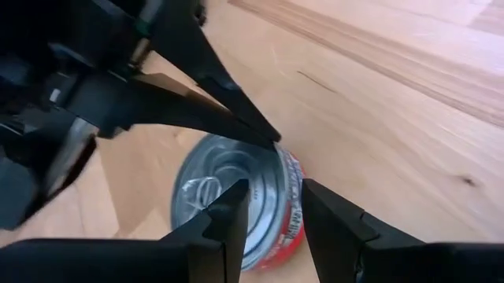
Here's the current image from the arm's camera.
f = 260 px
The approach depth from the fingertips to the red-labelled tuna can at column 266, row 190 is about 0.6 inches.
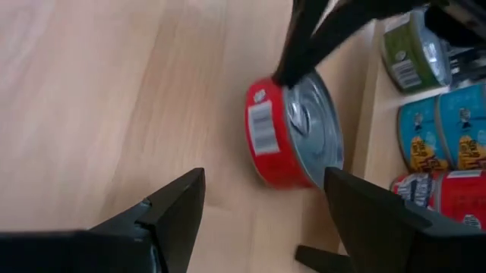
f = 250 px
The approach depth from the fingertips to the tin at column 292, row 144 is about 1.3 inches.
